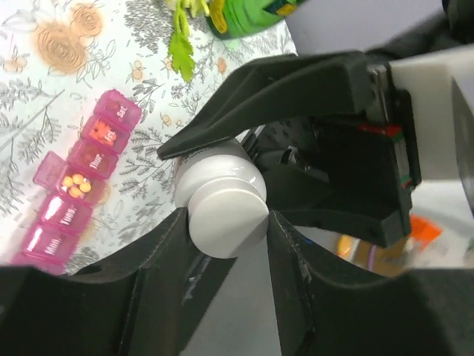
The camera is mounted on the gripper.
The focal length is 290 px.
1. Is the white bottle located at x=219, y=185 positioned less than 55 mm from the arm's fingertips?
Yes
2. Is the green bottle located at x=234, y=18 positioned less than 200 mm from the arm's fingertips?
No
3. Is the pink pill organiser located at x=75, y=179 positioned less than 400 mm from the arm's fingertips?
Yes
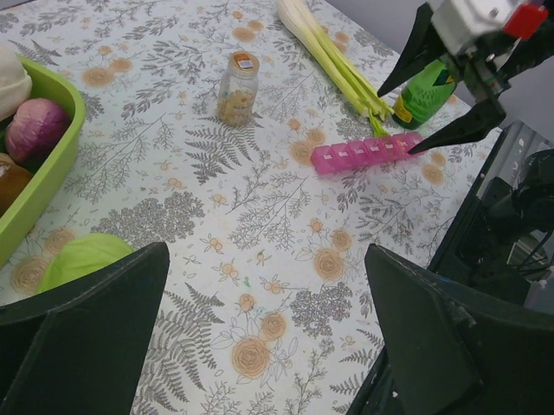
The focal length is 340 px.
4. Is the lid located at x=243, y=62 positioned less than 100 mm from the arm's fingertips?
No
